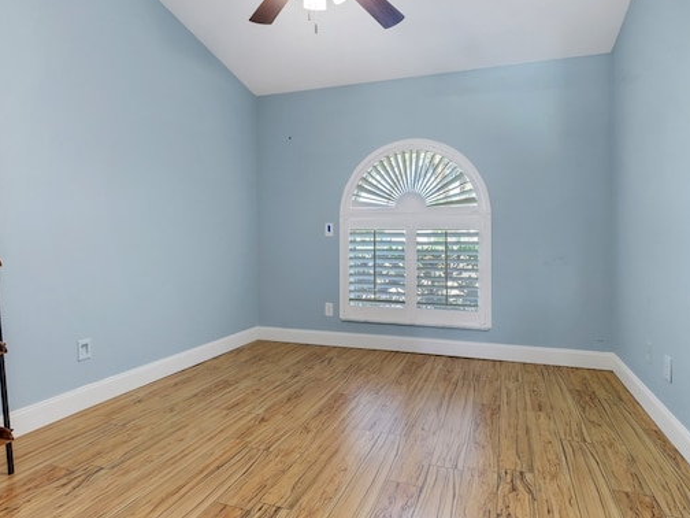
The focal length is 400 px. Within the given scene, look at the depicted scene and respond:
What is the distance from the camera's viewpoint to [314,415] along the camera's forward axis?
2.41 m

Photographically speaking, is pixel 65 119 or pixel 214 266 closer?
pixel 65 119

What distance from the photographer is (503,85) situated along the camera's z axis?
10.9ft

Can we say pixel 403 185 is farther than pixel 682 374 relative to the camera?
Yes

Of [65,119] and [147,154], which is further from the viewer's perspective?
[147,154]

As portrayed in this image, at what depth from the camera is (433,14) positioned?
2938mm

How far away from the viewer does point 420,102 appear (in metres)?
3.60

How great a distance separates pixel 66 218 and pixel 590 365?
3818 millimetres

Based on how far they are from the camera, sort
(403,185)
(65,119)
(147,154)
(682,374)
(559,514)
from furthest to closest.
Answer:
(403,185) > (147,154) > (65,119) > (682,374) > (559,514)

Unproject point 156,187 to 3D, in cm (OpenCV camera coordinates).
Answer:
(-140, -53, 312)

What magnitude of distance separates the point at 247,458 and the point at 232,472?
0.12 m

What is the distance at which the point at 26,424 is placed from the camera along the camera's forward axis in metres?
2.28

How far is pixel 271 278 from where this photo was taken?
4.24m

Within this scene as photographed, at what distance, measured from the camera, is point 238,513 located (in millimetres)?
1547

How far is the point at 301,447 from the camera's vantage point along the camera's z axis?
6.69 ft

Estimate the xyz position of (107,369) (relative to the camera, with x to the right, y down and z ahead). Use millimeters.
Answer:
(-1552, 726, 2751)

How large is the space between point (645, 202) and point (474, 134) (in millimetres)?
1475

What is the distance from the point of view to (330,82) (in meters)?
3.87

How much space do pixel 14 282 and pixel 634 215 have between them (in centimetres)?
369

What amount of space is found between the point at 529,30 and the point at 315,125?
2.00 metres

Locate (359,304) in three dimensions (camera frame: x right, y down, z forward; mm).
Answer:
(146, 442, 3864)

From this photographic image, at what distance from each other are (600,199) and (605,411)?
1656 millimetres

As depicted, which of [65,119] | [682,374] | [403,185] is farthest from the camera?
[403,185]
